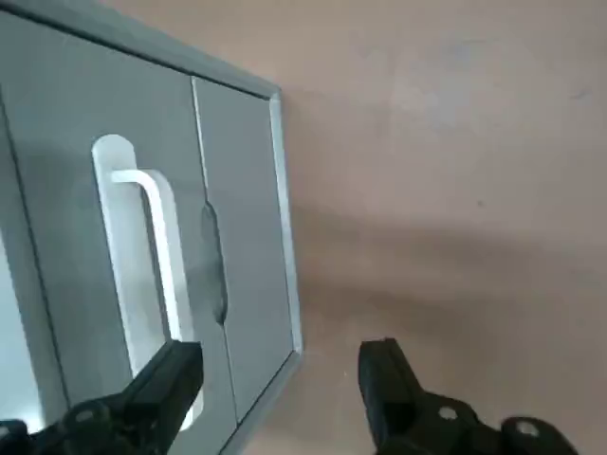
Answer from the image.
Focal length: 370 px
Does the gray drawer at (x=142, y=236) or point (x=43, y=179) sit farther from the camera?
The more distant is the gray drawer at (x=142, y=236).
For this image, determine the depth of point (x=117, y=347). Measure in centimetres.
Somewhere near 20.9 cm.
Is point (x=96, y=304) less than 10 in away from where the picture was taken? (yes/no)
Yes
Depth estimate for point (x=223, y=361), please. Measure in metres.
It's 0.321 m away.
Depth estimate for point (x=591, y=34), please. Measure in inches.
Somewhere near 13.2 in.
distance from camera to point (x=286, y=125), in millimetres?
Around 440 mm.
